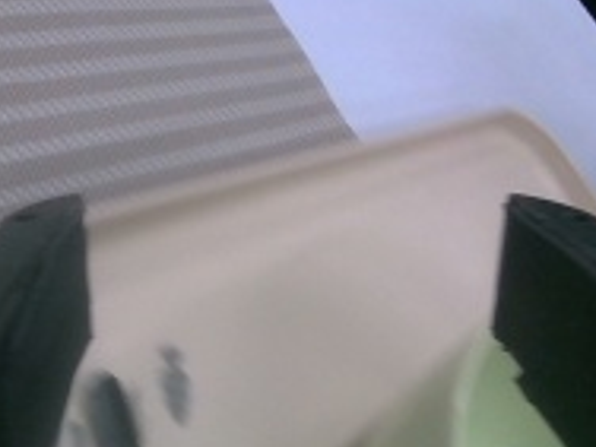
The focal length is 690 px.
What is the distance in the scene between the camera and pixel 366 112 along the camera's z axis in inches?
11.64

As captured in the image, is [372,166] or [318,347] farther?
[372,166]

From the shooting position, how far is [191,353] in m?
0.186

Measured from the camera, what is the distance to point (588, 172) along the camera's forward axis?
0.395 metres

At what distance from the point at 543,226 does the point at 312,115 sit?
0.188m

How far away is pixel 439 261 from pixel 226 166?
0.094 meters

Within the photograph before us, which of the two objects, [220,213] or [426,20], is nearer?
[220,213]

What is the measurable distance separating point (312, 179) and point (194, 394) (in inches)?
3.79

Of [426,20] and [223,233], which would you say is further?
[426,20]

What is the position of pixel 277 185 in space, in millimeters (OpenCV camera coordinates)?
(-8, -13, 235)

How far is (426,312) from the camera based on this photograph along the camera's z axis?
0.253 metres

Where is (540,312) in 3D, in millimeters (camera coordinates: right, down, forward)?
(30, 11, 90)

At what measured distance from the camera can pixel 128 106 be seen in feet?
0.716

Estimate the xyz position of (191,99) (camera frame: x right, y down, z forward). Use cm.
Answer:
(-3.7, -4.3, 23.7)

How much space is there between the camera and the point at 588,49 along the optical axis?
19.20 inches

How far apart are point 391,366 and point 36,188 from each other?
125 millimetres

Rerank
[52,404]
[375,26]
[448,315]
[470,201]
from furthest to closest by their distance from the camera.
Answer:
[375,26] > [470,201] > [448,315] > [52,404]

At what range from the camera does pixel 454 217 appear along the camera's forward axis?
11.48 inches

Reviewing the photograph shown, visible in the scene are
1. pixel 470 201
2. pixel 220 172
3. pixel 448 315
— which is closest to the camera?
pixel 220 172

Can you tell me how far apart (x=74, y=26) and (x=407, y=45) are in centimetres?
17.9

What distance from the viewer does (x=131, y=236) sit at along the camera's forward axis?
19.1 centimetres

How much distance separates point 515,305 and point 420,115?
23.3cm

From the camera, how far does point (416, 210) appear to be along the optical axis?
278 mm
